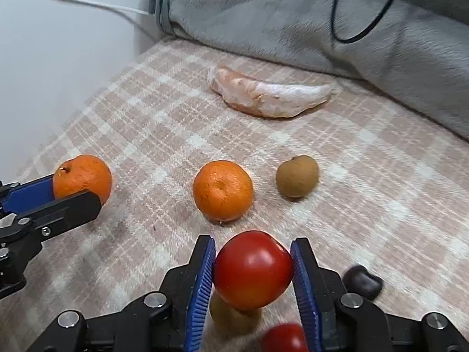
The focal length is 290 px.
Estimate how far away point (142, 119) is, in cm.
24.9
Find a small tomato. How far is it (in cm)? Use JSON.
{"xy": [284, 344], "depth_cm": 12.0}
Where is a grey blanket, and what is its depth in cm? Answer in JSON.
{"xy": [412, 53], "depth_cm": 17.2}
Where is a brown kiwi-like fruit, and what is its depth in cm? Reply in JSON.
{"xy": [297, 177], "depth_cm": 17.0}
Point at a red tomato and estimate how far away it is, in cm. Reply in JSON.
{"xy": [252, 269], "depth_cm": 10.0}
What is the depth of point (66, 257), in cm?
18.3
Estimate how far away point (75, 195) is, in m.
0.14
